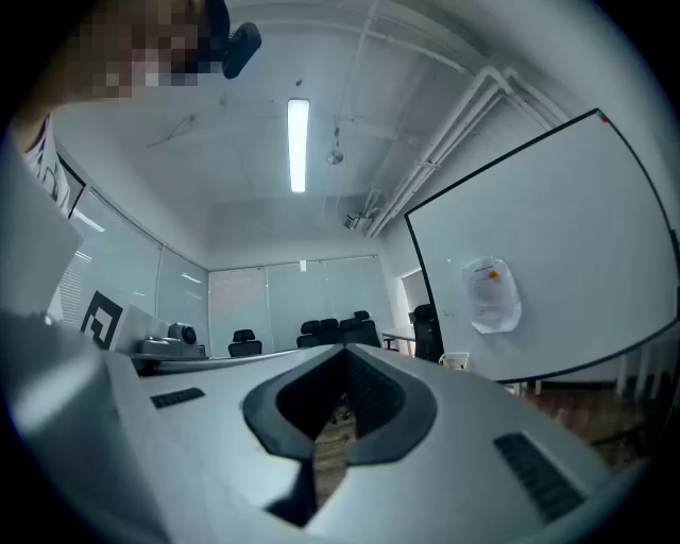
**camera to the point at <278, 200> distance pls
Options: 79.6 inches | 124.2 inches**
124.2 inches

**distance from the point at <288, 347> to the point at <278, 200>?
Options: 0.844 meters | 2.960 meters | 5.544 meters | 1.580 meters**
2.960 meters

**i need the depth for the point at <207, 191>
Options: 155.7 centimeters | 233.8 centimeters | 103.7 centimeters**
233.8 centimeters

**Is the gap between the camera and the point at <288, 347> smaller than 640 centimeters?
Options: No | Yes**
Yes

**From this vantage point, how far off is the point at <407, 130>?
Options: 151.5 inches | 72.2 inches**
72.2 inches

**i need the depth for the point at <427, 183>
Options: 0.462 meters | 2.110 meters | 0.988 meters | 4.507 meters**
2.110 meters

